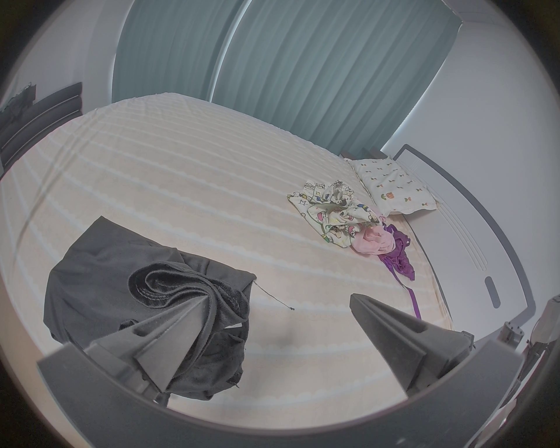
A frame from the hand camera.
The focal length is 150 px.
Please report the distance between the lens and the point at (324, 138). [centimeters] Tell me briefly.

The estimated depth of the point at (324, 138) from the camera is 137.7 cm.

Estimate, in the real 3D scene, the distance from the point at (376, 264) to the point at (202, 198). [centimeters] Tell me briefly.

Going straight from the point at (376, 264) to the point at (202, 198) covers 53.0 cm.

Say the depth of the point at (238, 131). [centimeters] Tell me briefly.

From the viewpoint of this photo, the point at (238, 131) is 65.7 cm away.

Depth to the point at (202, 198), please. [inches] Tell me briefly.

The point at (202, 198) lies at roughly 12.2 in from the camera.

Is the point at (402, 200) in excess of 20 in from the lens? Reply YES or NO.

YES

